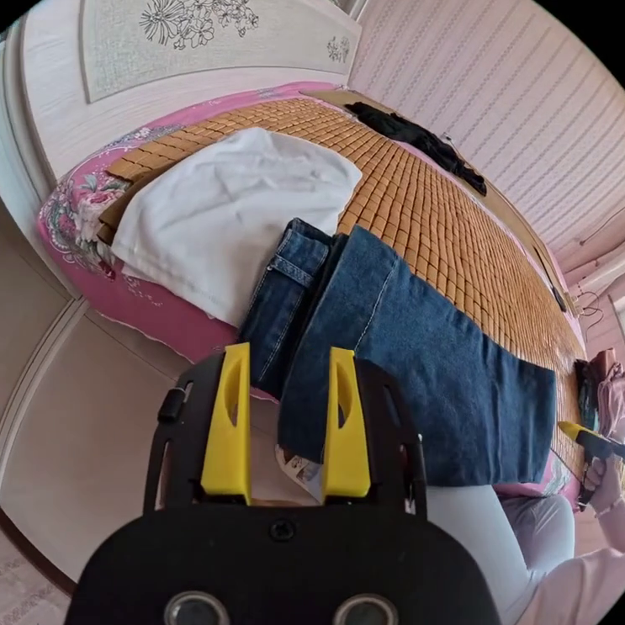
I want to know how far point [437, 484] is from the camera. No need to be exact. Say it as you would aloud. twenty centimetres
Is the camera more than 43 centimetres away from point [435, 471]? no
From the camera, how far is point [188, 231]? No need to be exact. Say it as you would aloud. twenty-four centimetres
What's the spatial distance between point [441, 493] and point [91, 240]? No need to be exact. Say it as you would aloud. fifty-six centimetres
